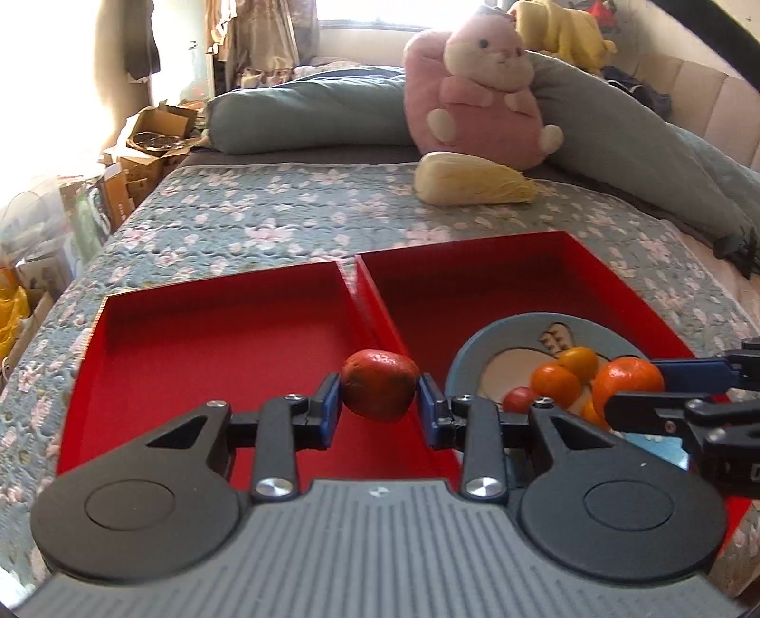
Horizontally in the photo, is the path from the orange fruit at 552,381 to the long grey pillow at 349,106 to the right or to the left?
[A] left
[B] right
[A] left
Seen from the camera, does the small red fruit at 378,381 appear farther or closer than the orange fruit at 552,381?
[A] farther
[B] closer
[B] closer
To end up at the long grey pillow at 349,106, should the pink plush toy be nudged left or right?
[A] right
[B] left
[B] left
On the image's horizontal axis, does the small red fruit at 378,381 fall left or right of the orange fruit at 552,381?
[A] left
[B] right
[A] left
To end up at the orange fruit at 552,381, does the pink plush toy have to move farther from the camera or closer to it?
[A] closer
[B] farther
[A] closer
